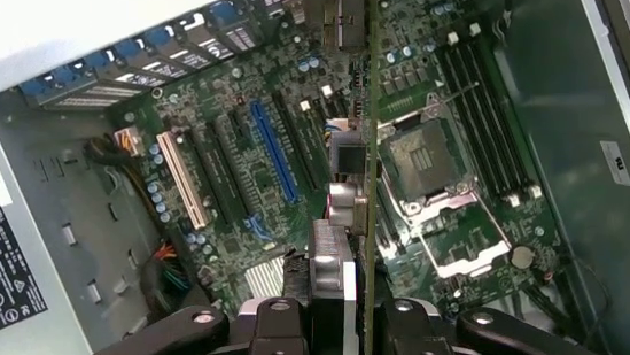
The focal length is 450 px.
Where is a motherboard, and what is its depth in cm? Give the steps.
Location: (239, 146)
Edge pixels: (158, 217), (507, 99)
Span in the image = sqrt((507 - 158)^2 + (217 - 99)^2) = 368 px
True span: about 31.8 cm
Depth = focal length * true span / span in the image = 450 * 31.8 / 368 = 38.9 cm
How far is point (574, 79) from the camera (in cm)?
28.4
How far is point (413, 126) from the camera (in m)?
0.390
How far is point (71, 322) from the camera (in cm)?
25.0
